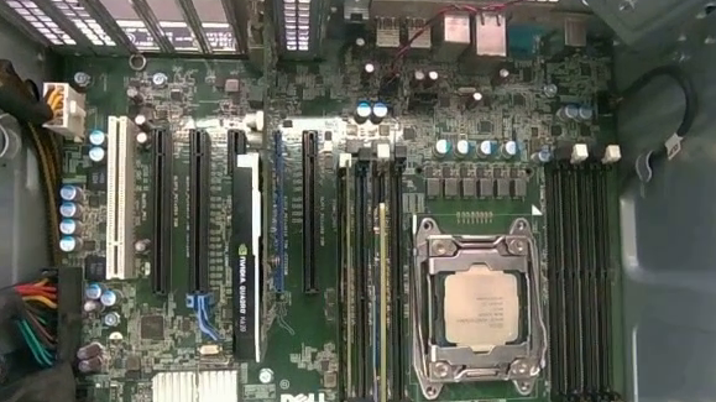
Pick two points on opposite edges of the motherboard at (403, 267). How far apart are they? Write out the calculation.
Real span ≈ 30.5 cm
Endpoints: (86, 280), (618, 259)
Span in the image = √((618 − 86)² + (280 − 259)²) = 532 px
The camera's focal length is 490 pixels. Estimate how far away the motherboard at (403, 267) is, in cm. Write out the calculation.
Distance from the camera = focal length × real span ÷ span in the image = 490 × 30.5 ÷ 532 = 28.1 cm
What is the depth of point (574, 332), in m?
0.286
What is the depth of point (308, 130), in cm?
27.1
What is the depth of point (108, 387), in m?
0.263
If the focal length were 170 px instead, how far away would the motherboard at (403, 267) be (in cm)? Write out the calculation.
Distance from the camera = focal length × real span ÷ span in the image = 170 × 30.5 ÷ 532 = 9.7 cm
